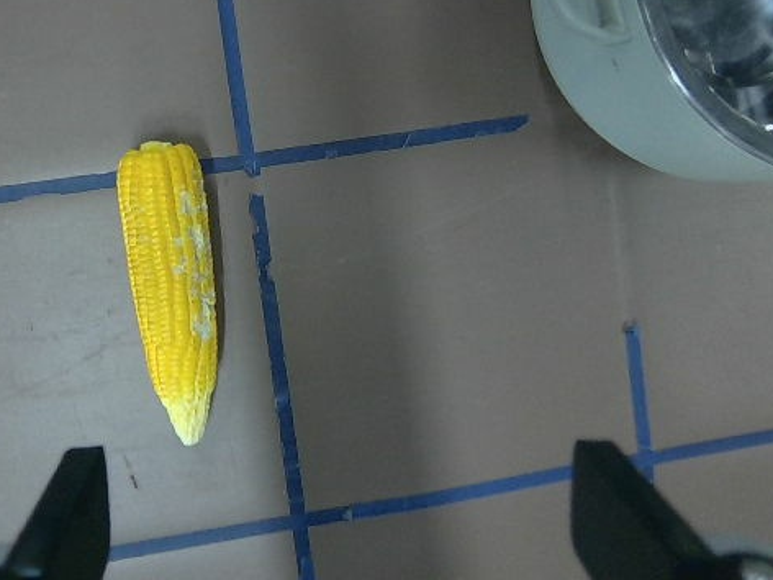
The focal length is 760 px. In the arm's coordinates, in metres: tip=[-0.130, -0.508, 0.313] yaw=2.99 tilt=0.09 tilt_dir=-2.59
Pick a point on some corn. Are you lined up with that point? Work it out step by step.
Corn: pixel (162, 202)
Where the gripper would land: (258, 255)
Error right in the picture ≈ -0.057 m
Error up in the picture ≈ 0.038 m
Picture right, in the arm's axes = (cos(yaw), sin(yaw)) = (cos(2.99), sin(2.99)) = (-0.989, 0.151)
Picture up, in the arm's axes = (-sin(yaw), cos(yaw)) = (-0.151, -0.989)
Move = error right × picture right + error up × picture up = -0.057 × (-0.989, 0.151) + 0.038 × (-0.151, -0.989) = (0.051, -0.046) m
Goal = tip + move = (-0.130, -0.508) + (0.051, -0.046) = (-0.079, -0.554) m
Distance to move = √(0.051² + (-0.046)²) = 0.069 m
Lined up (within 0.02 m)? 0.069 ≥ 0.02, so no
